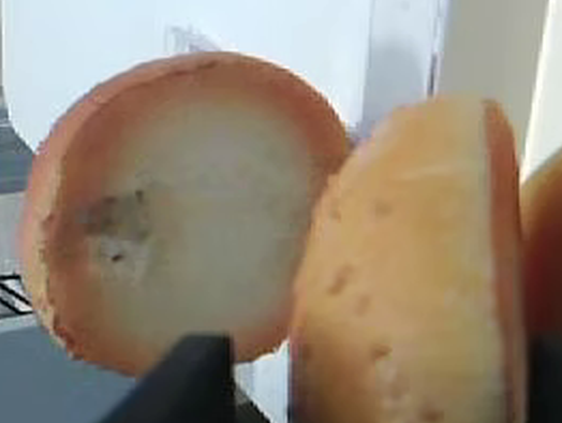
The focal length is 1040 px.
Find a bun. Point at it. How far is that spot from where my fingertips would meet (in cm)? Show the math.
Where the fingertips would meet: at (377, 404), depth ≈ 12.2 cm
Bun: at (176, 181), depth ≈ 28.2 cm
Ahead = object depth - fingertip depth = 28.2 - 12.2 = 16.0 cm
Right of the fingertips ≈ -5.5 cm
Down from the fingertips ≈ -2.7 cm
Distance = √(ahead² + right² + down²) = √(16.0² + (-5.5)² + (-2.7)²) = 17.1 cm
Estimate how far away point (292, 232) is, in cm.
30.8
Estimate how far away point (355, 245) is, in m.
0.12
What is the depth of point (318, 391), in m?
0.12
